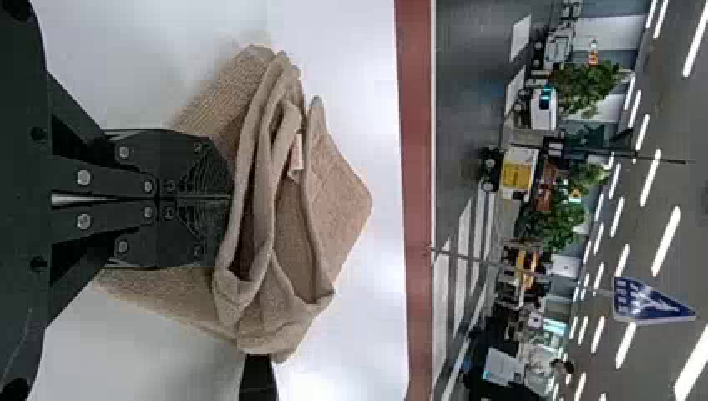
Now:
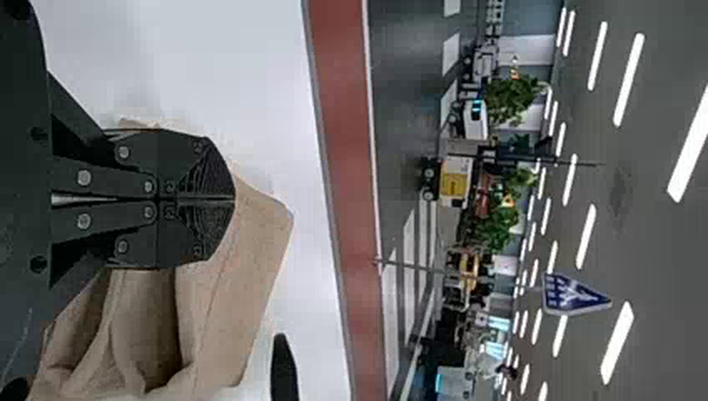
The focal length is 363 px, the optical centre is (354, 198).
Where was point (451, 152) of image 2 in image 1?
[515, 143]
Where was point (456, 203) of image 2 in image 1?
[517, 195]
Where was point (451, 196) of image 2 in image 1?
[513, 188]
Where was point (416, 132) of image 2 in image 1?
[479, 121]
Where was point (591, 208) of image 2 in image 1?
[675, 210]
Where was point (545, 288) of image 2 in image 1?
[615, 292]
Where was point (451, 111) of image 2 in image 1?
[517, 99]
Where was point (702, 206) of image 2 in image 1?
out of view
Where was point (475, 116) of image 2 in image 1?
[543, 104]
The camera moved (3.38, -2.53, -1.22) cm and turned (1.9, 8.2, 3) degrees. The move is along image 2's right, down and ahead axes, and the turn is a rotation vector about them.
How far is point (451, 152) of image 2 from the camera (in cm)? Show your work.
In image 1: (515, 143)
Lens distortion: small
With the camera's turn undone = (515, 143) rotated by (-1.9, -8.2, -3) degrees = (453, 151)
Shift in x = 453 - 451 = 2 px, too small to triangulate
Depth ~ 666.4 cm
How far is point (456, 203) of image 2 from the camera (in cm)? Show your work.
In image 1: (517, 195)
Lens distortion: small
With the camera's turn undone = (517, 195) rotated by (-1.9, -8.2, -3) degrees = (458, 200)
Shift in y = 200 - 203 = -3 px, too small to triangulate
Depth ~ 544.9 cm
